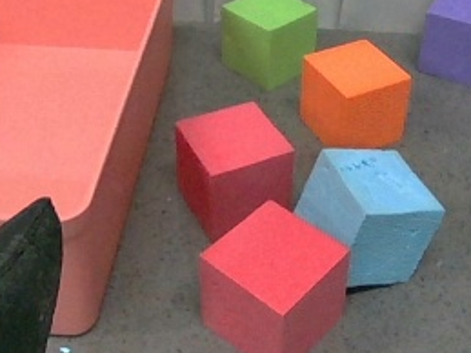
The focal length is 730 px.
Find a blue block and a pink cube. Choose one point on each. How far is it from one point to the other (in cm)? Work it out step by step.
Blue block: pixel (362, 197), depth ≈ 41.7 cm
Pink cube: pixel (275, 275), depth ≈ 38.0 cm
Difference in the image plane ≈ 6.1 cm
Depth difference = 41.7 - 38.0 = 3.7 cm
Straight-line distance = √(difference in the image plane² + depth difference²) = √(6.1² + 3.7²) = 7.1 cm
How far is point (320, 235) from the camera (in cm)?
40.5
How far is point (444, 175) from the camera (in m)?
0.548
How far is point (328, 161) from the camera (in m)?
0.441
